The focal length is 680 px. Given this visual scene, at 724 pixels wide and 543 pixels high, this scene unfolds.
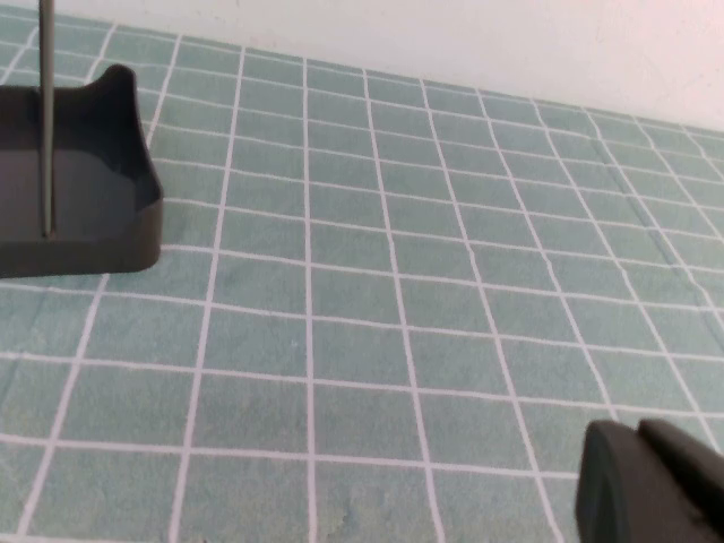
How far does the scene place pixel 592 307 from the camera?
391 mm

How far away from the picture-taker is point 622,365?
1.184ft

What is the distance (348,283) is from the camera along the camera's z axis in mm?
359

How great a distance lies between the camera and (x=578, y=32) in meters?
0.553

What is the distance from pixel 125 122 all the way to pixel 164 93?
0.219 feet

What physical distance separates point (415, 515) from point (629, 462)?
0.184m

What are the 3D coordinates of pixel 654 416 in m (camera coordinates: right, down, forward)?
(0.144, 0.064, 0.339)

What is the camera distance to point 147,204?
349 millimetres

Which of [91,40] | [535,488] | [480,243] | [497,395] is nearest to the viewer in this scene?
[535,488]

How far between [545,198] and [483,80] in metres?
0.157

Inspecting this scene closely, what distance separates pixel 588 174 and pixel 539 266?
0.132 m

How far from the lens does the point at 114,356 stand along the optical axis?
0.292 m

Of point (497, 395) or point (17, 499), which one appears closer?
point (17, 499)

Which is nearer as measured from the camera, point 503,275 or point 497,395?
point 497,395

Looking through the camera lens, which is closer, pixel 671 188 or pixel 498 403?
pixel 498 403

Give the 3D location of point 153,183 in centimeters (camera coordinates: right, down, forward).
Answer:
(-10.4, -5.2, 34.8)

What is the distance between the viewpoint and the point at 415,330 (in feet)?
1.131

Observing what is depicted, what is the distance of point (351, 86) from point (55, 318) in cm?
30.5

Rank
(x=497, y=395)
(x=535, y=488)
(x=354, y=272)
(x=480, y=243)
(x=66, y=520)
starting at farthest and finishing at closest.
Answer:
1. (x=480, y=243)
2. (x=354, y=272)
3. (x=497, y=395)
4. (x=535, y=488)
5. (x=66, y=520)

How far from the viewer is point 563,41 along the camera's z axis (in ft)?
1.827

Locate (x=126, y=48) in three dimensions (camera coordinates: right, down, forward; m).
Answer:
(-0.166, -0.169, 0.491)

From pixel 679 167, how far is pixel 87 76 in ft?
1.443

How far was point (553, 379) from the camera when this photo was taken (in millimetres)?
342
